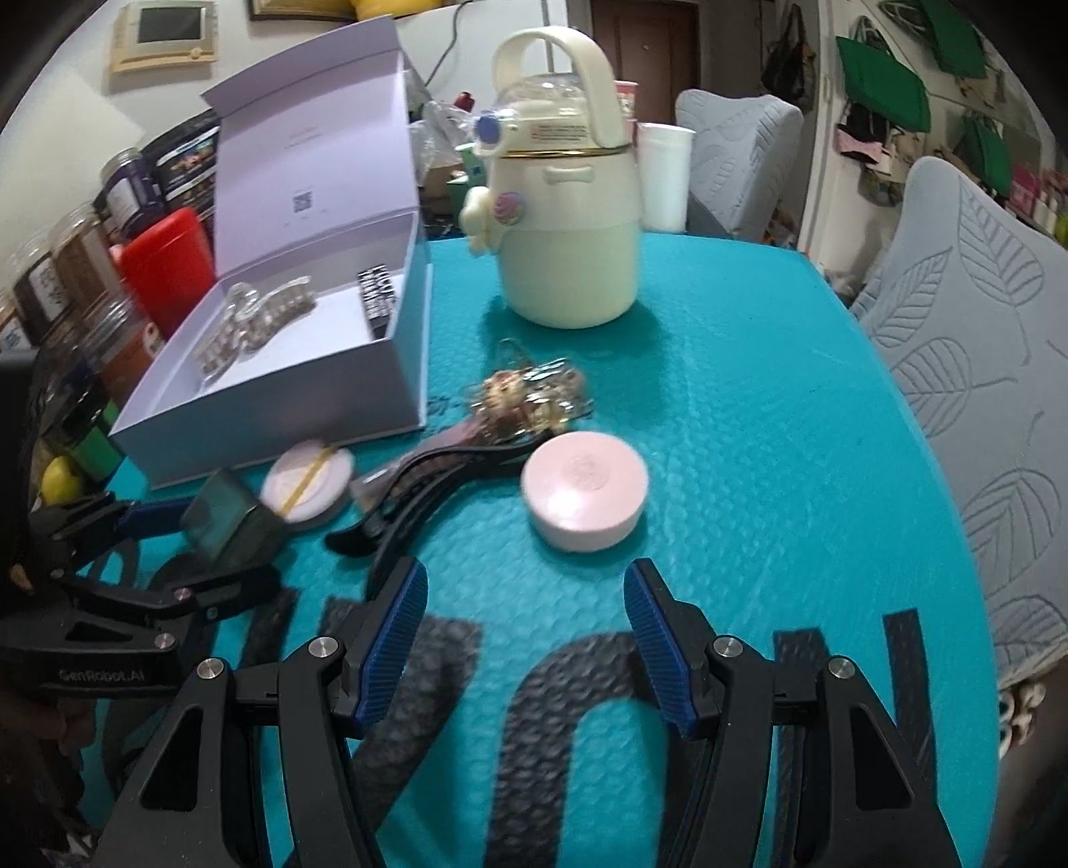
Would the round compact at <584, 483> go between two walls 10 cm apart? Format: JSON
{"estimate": true}
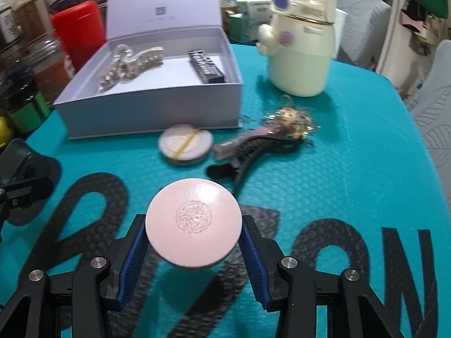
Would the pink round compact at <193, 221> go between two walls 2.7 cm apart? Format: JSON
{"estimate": false}
